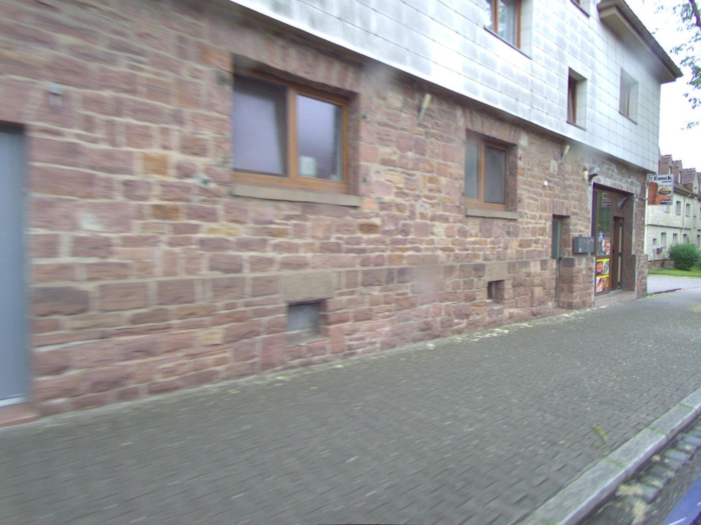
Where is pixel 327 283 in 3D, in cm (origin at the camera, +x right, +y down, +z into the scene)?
(-26, 22, 493)

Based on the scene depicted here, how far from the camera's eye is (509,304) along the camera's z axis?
767cm

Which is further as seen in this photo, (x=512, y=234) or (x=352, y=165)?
(x=512, y=234)

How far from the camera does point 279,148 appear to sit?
485cm

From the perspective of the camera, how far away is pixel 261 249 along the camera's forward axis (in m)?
4.50

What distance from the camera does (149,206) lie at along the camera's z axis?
12.4ft

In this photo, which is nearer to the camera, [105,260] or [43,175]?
[43,175]

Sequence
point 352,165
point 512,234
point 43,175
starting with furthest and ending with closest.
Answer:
point 512,234 > point 352,165 > point 43,175

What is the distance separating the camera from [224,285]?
410cm

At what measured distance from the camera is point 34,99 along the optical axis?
3273 mm

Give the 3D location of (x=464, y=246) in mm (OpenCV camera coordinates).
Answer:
(1819, -253, 6835)

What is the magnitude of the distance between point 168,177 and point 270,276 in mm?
1294

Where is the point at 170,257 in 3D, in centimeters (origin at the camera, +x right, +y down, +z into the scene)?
(-159, -5, 392)

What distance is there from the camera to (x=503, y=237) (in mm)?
7588

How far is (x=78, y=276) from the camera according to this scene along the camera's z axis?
3.48 m

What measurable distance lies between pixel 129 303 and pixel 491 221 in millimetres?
5714

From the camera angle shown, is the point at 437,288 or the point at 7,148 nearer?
the point at 7,148

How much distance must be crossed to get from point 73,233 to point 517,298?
6.82 metres

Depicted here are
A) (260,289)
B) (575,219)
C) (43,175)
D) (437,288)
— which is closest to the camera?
(43,175)

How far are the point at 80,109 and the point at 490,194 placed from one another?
246 inches

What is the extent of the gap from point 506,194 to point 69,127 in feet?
22.6

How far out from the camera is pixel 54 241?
3.38 metres

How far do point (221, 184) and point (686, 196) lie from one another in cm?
4374
